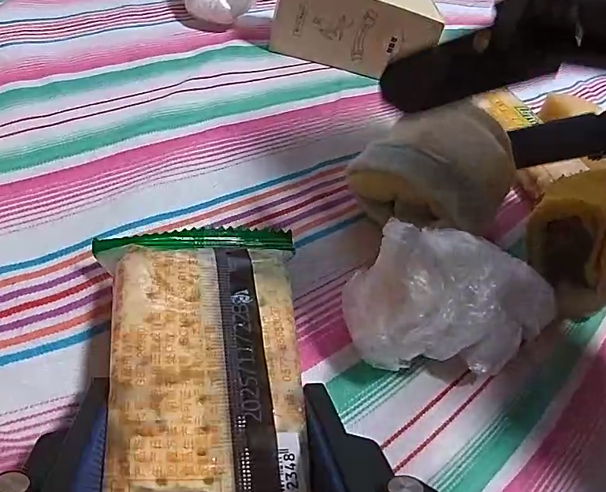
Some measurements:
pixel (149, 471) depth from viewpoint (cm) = 8.5
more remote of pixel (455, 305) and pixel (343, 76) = pixel (343, 76)
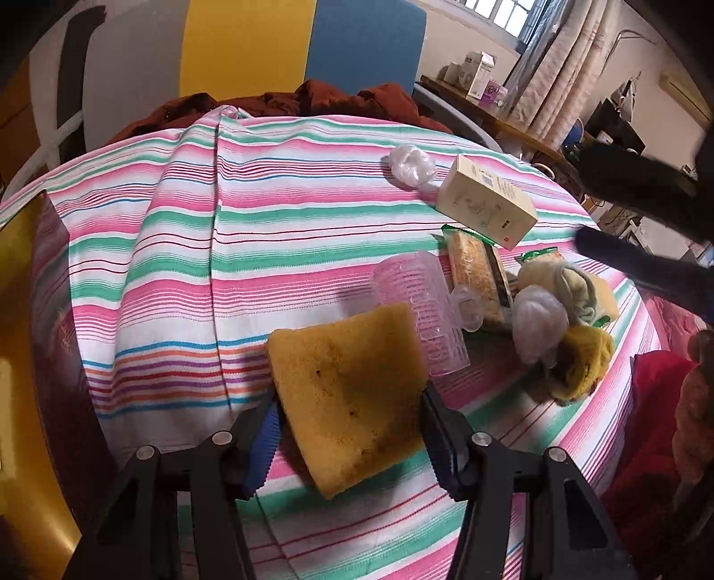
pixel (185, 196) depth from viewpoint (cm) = 17.0
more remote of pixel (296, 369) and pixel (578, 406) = pixel (578, 406)
